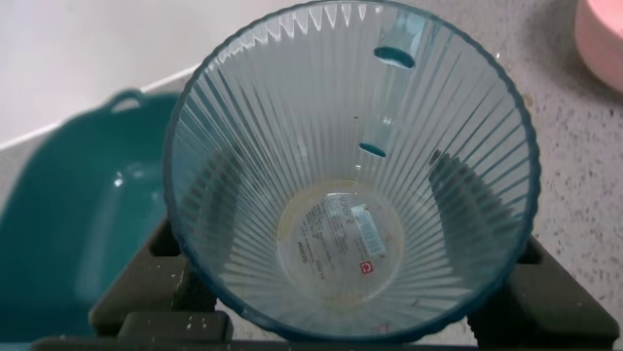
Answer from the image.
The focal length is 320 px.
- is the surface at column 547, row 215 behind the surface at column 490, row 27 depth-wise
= No
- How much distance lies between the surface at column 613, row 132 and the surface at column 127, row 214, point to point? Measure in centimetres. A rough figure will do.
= 46
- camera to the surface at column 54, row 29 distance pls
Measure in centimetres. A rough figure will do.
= 35
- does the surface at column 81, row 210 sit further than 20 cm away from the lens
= Yes
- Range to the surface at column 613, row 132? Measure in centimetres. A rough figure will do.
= 24
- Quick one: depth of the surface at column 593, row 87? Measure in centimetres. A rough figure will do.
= 26
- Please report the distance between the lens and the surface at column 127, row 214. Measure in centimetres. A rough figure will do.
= 35
